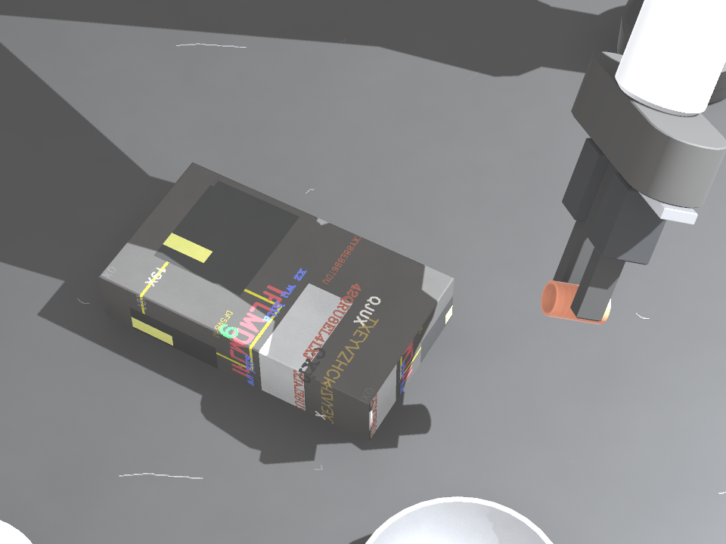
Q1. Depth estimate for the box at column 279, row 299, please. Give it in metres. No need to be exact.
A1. Around 1.04 meters.

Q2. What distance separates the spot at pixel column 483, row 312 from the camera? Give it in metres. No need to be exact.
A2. Around 1.08 meters.

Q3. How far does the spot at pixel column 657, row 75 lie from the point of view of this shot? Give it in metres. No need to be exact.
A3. Around 0.87 meters.

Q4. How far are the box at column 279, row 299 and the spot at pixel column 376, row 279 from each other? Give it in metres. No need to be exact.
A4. Around 0.06 meters.

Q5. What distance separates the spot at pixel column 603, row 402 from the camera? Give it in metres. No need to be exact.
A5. Around 1.04 meters.

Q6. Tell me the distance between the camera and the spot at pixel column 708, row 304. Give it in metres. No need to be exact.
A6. Around 1.08 meters.

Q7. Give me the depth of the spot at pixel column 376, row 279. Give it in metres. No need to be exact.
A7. Around 1.04 meters.

